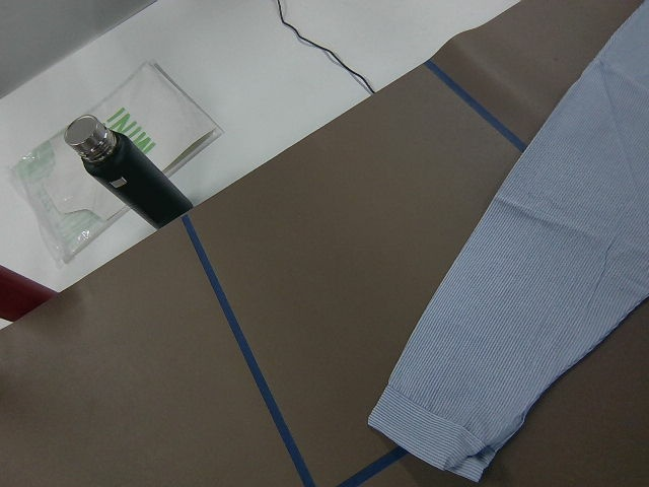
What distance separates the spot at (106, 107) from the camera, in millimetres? Approx. 966 mm
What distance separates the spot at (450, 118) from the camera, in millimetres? Approx. 606 mm
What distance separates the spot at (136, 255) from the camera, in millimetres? Approx. 640 mm
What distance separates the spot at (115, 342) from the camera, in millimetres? Approx. 589 mm
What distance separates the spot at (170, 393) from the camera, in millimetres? Approx. 539 mm
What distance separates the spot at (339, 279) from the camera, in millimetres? Approx. 547 mm
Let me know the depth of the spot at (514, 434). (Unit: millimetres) Approx. 434 mm
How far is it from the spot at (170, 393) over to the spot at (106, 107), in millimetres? Approx. 679 mm
